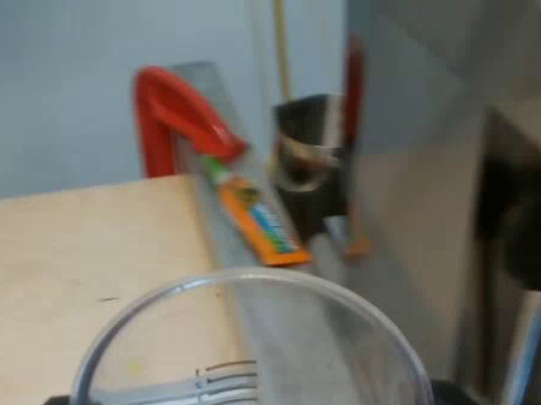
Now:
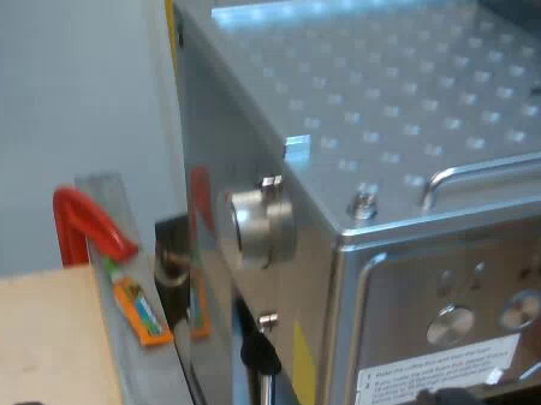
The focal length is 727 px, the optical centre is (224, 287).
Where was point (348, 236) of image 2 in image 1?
out of view
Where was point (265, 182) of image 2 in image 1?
out of view
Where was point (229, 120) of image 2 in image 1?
out of view
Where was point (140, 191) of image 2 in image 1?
hidden
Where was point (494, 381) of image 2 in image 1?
out of view
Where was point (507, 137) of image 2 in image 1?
out of view
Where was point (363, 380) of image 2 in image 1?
out of view
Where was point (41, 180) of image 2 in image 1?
[108, 102]
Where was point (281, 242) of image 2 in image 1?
out of view
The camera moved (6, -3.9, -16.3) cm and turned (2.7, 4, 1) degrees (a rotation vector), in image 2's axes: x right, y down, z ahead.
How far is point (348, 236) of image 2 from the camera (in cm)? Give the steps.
Match in image 1: out of view, so can't triangulate
Depth by eye ≈ 23.9 cm
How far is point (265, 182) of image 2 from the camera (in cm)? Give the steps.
Match in image 1: out of view, so can't triangulate
Depth by eye ≈ 29.8 cm
